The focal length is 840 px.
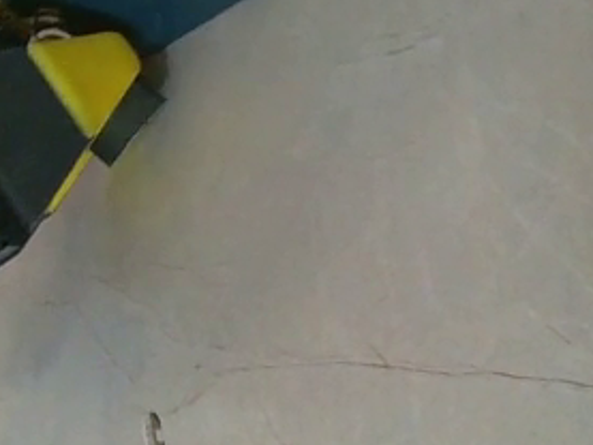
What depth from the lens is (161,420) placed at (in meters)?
0.268

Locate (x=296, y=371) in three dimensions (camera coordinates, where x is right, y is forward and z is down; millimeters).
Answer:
(0, 227, 40)

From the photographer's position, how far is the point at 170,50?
0.309 meters

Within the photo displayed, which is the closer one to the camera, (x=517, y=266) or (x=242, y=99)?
(x=517, y=266)

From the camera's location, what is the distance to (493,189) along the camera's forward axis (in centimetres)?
19.4

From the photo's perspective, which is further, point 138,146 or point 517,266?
point 138,146

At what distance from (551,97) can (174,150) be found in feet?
0.469

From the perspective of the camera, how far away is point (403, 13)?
0.741 ft

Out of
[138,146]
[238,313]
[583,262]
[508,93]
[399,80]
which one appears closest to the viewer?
[583,262]

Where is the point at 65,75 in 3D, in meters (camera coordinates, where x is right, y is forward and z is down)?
(-0.073, 0.263, -0.046)

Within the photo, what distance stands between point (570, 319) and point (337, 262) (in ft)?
0.221

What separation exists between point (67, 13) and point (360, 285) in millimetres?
140

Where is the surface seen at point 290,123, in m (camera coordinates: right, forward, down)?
(-0.002, 0.250, -0.029)

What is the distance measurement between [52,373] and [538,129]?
22.3 centimetres

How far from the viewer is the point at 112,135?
29.8cm

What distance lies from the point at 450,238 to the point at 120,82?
0.133 meters

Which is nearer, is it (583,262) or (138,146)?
(583,262)

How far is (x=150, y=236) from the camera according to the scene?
29.6cm

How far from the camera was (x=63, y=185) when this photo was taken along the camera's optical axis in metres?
0.264

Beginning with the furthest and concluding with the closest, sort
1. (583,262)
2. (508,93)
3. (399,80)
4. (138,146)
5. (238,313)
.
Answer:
(138,146), (238,313), (399,80), (508,93), (583,262)

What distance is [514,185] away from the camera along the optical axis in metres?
0.190

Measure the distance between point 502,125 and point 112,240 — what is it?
0.551ft

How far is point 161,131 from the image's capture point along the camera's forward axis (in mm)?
303
